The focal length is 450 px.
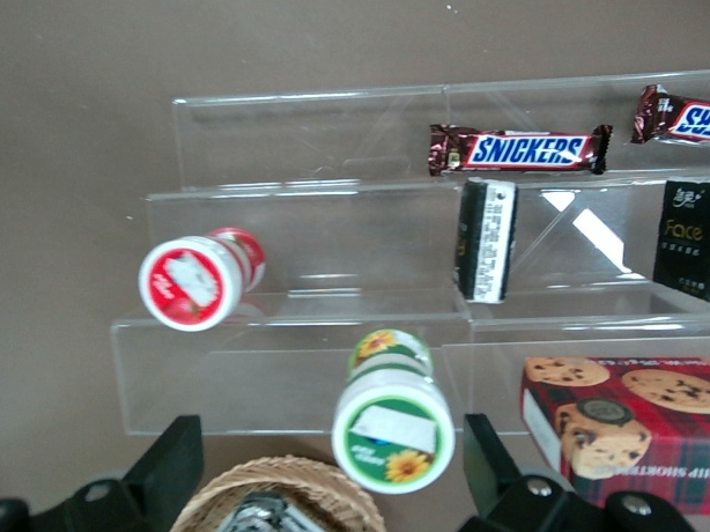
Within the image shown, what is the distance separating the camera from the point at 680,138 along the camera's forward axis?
13.51 inches

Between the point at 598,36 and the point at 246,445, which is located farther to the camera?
the point at 246,445

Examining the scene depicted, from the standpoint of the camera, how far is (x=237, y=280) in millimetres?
266

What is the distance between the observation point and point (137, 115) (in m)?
0.409

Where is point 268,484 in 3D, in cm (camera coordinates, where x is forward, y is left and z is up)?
(44.7, 8.7, -21.9)

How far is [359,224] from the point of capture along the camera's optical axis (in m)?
0.409

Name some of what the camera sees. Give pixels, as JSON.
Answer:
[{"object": "clear rack", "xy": [298, 334]}]

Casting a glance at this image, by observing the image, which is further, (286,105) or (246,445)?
(246,445)

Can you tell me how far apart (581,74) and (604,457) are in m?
0.322

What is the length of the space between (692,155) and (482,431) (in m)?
0.391

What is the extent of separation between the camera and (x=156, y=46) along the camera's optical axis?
1.302ft

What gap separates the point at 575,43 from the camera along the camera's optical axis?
37.3 cm

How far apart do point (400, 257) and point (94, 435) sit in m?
0.374

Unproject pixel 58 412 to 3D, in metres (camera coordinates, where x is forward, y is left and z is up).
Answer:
(0.469, 0.312, -0.154)

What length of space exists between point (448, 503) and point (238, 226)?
0.355 metres

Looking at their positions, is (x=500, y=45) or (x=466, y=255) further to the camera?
(x=500, y=45)

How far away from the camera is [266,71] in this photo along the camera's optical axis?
1.295ft

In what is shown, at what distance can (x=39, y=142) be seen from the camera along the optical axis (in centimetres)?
41.9
